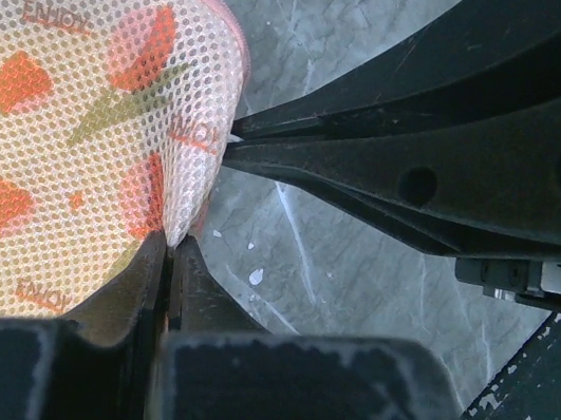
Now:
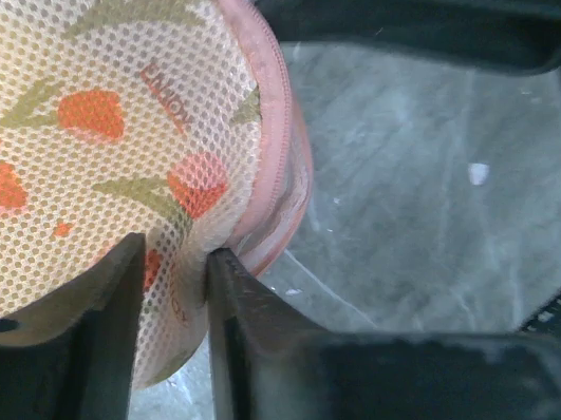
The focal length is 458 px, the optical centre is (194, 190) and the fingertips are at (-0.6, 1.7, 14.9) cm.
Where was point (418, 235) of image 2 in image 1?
[402, 302]
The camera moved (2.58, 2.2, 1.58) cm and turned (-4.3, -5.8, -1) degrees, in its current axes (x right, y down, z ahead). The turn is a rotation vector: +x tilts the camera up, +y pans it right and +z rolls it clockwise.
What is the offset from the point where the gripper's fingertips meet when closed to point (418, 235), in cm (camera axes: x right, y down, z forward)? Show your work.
In image 1: (402, 302)
Lens distortion: small
Without the rotation = (402, 302) rotated by (4.3, 5.8, 1) degrees = (455, 275)
Disparity in y = 275 - 235 = 40 px
Pixels from centre = 275 - 190 = 85 px
Depth = (focal length * move down - pixels from centre * move ahead) / disparity = (458 * 2.2 - 85 * 1.58) / 40 = (1007.6 - 134.3) / 40 = 873.3 / 40 = 21.8 cm
Right of the camera = (x - centre x) * depth / focal length = (418 - 194) * 21.8 / 458 = 10.7 cm
Down from the camera = (y - centre y) * depth / focal length = (235 - 190) * 21.8 / 458 = 2.1 cm
From the fingertips = (right, down, depth) - fingertips = (10.7, 2.1, 21.8) - (-0.6, 1.7, 14.9) = (11.3, 0.4, 6.9) cm
Would closing now pinch that exact spot? no
